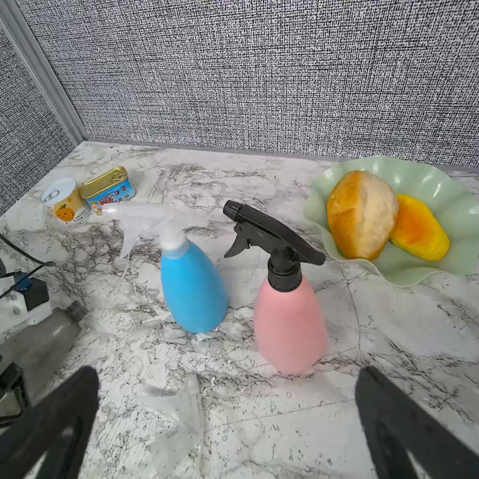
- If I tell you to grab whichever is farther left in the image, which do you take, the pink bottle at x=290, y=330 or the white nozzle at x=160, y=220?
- the white nozzle
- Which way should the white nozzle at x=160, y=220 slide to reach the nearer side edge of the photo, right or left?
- left
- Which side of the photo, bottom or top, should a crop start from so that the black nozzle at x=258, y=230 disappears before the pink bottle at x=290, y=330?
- top
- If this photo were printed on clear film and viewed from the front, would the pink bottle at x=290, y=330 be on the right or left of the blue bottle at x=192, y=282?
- right
